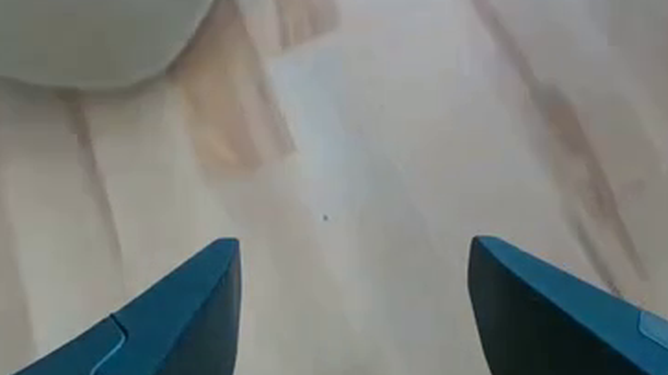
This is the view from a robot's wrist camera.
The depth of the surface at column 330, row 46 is 10.7 inches.
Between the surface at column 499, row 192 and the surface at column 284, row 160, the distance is 3.6 inches.
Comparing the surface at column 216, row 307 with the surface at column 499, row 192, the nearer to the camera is the surface at column 216, row 307.
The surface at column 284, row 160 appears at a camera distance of 10.2 inches.
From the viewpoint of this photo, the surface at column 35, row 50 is 9.9 inches away.
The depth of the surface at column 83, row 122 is 11.0 inches.
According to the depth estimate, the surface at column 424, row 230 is 9.6 inches from the camera.
